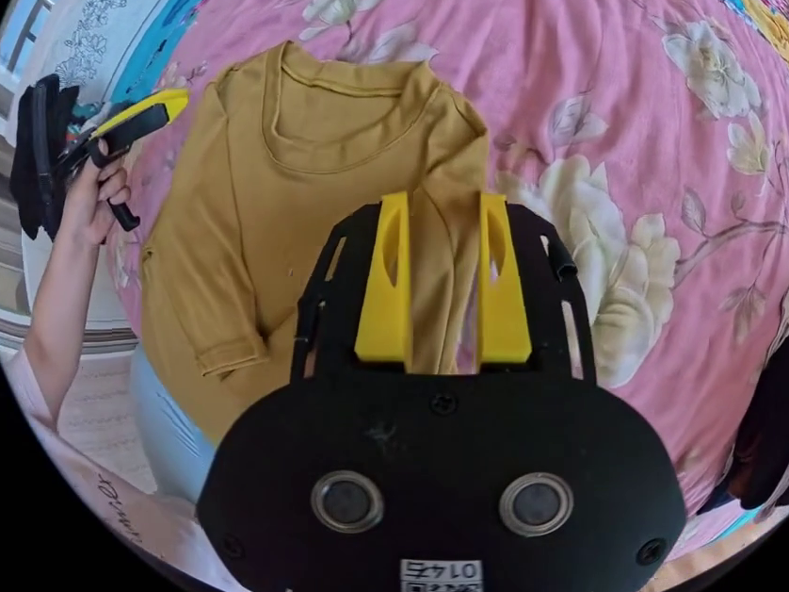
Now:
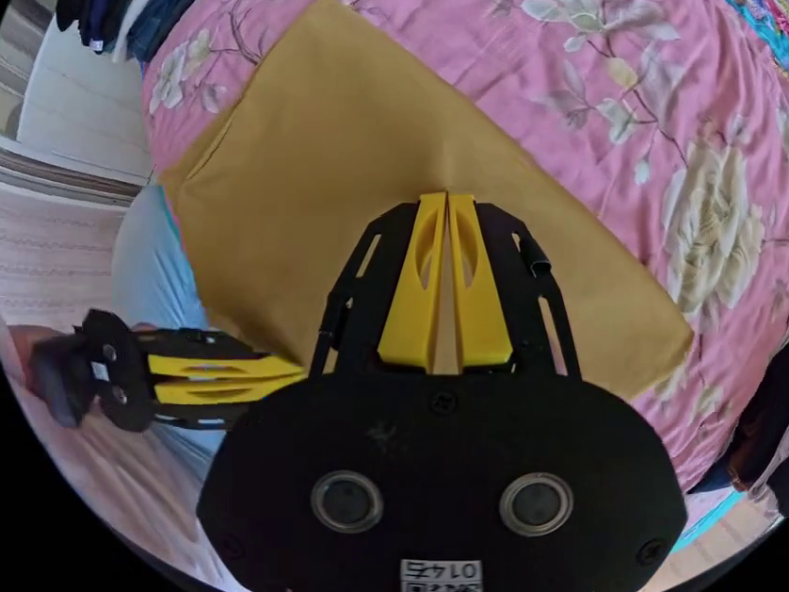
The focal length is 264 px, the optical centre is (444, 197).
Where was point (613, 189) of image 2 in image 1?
hidden
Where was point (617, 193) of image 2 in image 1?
hidden
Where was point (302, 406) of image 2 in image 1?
on the gripper
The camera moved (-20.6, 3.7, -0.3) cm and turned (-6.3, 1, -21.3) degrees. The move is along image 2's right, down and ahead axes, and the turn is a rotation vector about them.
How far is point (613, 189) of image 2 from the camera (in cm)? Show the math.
In image 1: hidden, so can't triangulate
Depth by eye ≈ 18.1 cm
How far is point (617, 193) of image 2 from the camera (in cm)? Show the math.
In image 1: hidden, so can't triangulate
Depth by eye ≈ 18.1 cm
